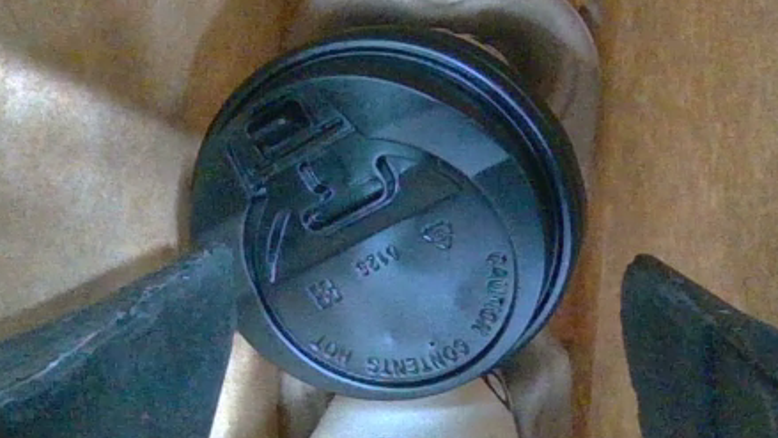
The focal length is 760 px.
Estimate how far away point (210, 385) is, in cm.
13.3
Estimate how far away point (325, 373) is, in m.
0.16
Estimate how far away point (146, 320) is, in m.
0.11
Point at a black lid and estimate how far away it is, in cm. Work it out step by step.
Position in the image: (389, 164)
Opposite edges: (313, 45), (472, 376)
Span in pixels = √((472 − 313)² + (376 − 45)²) = 367 px
Actual span ≈ 7.7 cm
Distance = focal length × actual span / span in pixels = 760 × 7.7 / 367 = 15.9 cm
